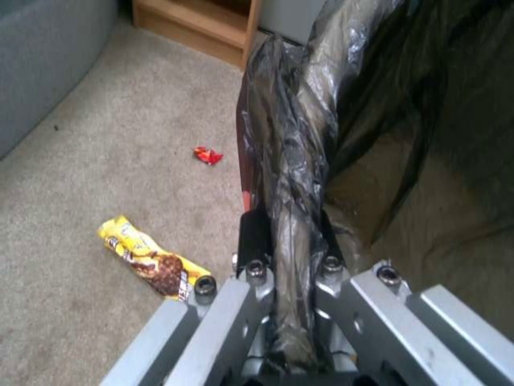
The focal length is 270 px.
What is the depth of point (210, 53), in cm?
95.6
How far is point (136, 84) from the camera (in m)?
0.74
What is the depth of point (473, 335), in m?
0.07
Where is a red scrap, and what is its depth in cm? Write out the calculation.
Location: (209, 155)
Edges: (194, 148), (219, 161)
Apparent size = √((219 - 194)² + (161 - 148)²) = 28 px
True size ≈ 6.7 cm
Depth = focal length · true size / apparent size = 270 · 6.7 / 28 = 64.6 cm
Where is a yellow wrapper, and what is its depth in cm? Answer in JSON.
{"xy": [152, 264], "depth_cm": 46.2}
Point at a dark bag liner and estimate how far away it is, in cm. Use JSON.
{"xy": [292, 177], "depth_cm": 11.5}
